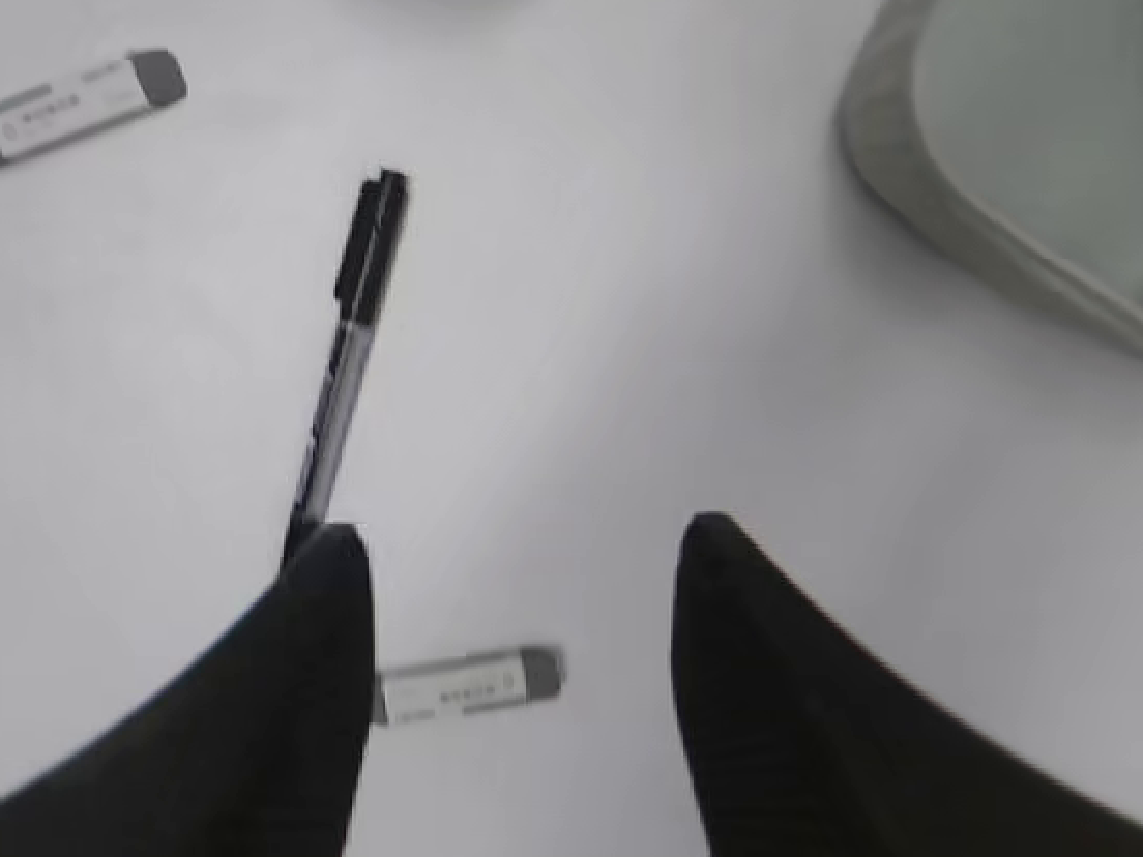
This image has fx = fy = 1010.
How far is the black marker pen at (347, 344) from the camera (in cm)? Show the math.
True size ≈ 11.7 cm
Opposite edges: (300, 542), (389, 170)
Size in the image = √((389 - 300)² + (542 - 170)²) = 382 px
Depth = focal length × true size / size in the image = 1010 × 11.7 / 382 = 30.9 cm
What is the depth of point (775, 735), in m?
0.083
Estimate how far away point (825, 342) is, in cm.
32.0
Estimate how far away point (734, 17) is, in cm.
30.5
